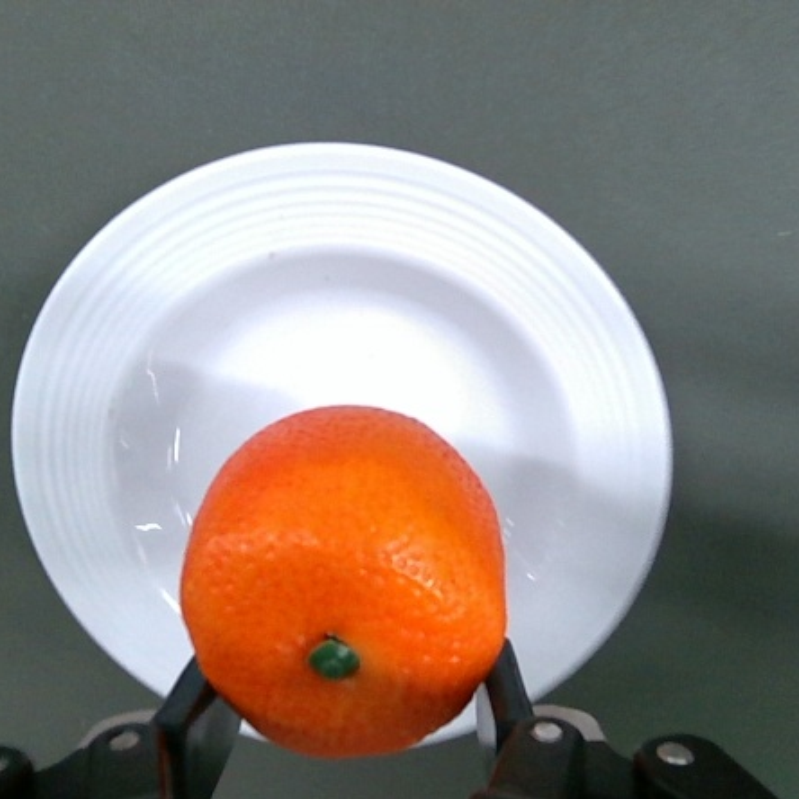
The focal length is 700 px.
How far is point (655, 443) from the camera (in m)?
0.233
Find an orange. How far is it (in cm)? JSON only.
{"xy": [346, 616], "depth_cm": 12.2}
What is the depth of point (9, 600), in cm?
29.1
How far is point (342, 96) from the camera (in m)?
0.227
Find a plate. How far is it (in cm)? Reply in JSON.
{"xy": [290, 278], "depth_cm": 22.6}
